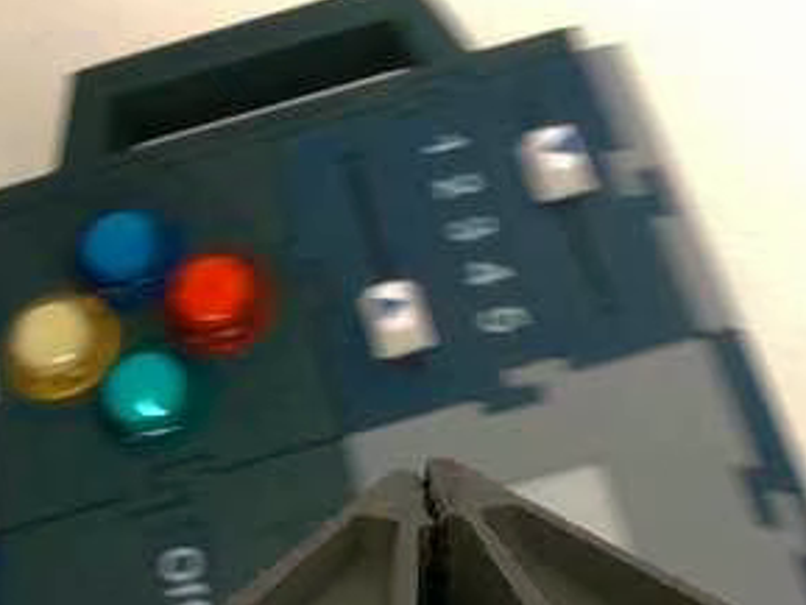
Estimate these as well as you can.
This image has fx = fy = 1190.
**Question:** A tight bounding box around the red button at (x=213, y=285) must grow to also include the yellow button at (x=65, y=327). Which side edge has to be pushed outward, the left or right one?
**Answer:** left

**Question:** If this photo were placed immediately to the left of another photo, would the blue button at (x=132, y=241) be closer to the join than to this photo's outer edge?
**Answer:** no

